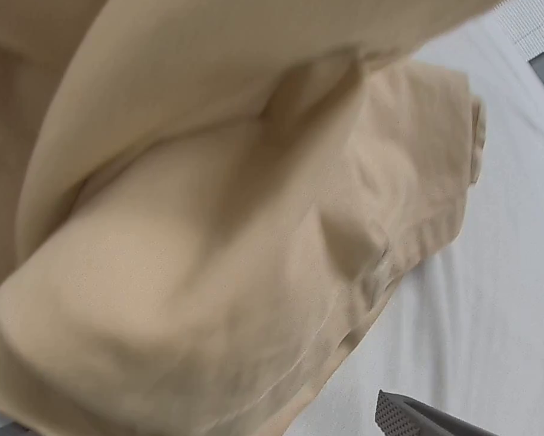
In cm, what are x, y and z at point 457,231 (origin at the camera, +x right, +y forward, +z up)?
(11.4, 17.7, -0.6)

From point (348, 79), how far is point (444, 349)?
191 mm

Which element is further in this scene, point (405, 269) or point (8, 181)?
point (405, 269)

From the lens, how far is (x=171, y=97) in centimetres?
5.1

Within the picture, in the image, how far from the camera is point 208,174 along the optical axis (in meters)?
0.058

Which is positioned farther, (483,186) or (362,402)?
(483,186)

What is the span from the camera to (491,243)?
0.261 metres

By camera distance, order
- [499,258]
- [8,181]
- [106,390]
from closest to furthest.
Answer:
[106,390] < [8,181] < [499,258]

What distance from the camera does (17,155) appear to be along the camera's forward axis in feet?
0.213

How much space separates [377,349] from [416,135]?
0.114 meters

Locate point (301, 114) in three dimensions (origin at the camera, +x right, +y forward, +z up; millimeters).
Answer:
(7, 66, 22)

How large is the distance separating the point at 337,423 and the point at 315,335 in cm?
7.7

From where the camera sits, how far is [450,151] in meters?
0.165

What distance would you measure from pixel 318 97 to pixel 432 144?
12.4 centimetres

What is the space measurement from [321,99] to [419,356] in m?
0.170

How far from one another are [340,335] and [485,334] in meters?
0.193

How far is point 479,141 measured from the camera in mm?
197

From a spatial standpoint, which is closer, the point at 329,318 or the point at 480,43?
the point at 329,318

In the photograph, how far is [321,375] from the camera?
0.126 m

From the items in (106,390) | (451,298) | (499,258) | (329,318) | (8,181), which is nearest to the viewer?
(106,390)

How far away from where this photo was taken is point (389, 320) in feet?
0.546

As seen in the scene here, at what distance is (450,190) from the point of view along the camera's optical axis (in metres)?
0.170

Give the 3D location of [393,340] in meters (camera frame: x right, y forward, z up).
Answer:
(0.070, 0.163, -0.068)
